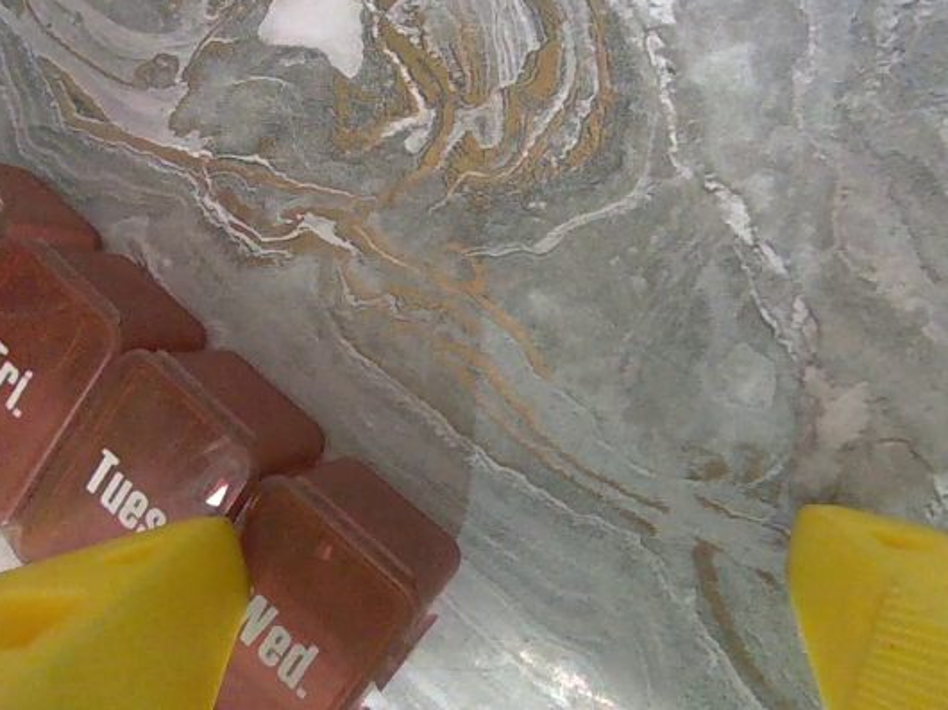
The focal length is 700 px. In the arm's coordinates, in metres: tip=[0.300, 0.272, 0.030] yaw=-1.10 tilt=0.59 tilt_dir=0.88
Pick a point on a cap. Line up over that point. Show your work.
Cap: at (347, 566)
Spot straight below the gripper: (538, 520)
Offset right in the picture: about -0.021 m
Offset up in the picture: about -0.003 m
Picture right, in the arm's axes = (cos(yaw), sin(yaw)) = (cos(-1.10), sin(-1.10)) = (0.454, -0.891)
Picture up, in the arm's axes = (-sin(yaw), cos(yaw)) = (0.891, 0.454)
Move = offset right * picture right + offset up * picture up = -0.021 * (0.454, -0.891) + (-0.003) * (0.891, 0.454) = (-0.012, 0.017) m
Target = tip + move = (0.300, 0.272) + (-0.012, 0.017) = (0.288, 0.289) m
Length of the move = sqrt((-0.012)^2 + 0.017^2) = 0.021 m
Lined up to begin with (within 0.02 m)? 0.021 >= 0.02, so no
